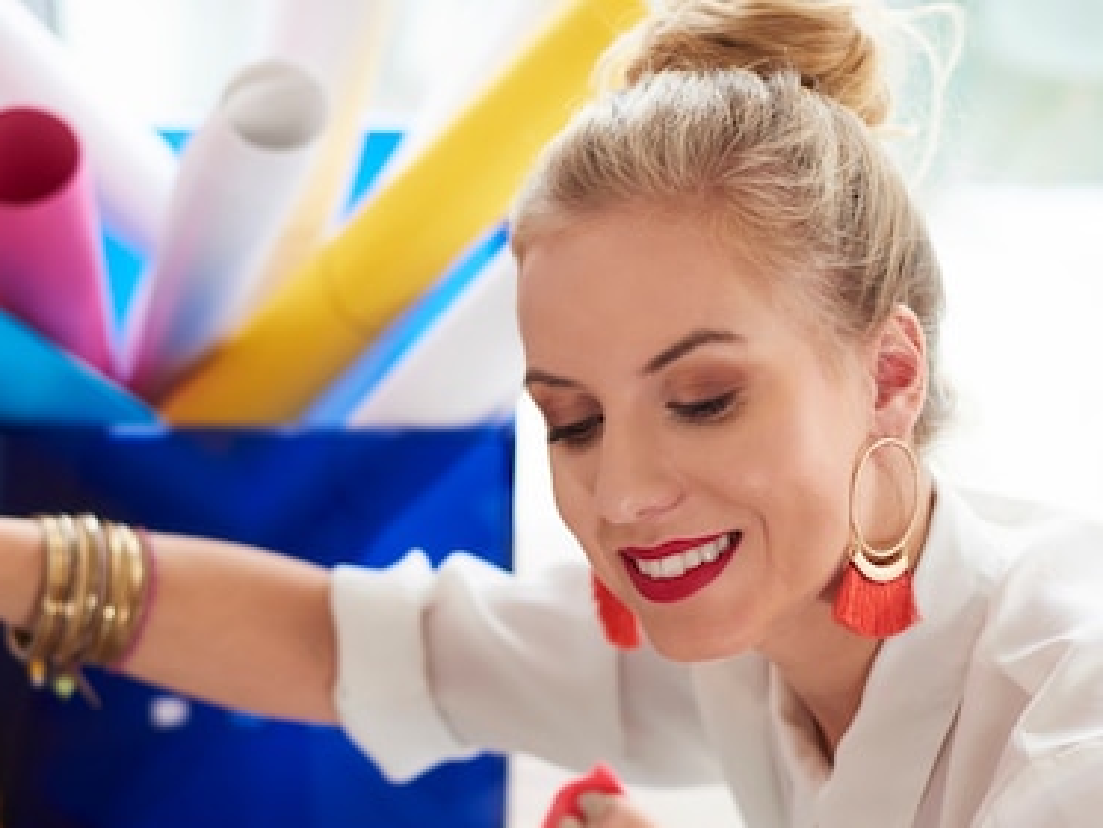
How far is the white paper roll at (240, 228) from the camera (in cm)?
113.6
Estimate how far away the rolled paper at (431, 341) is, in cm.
118.3
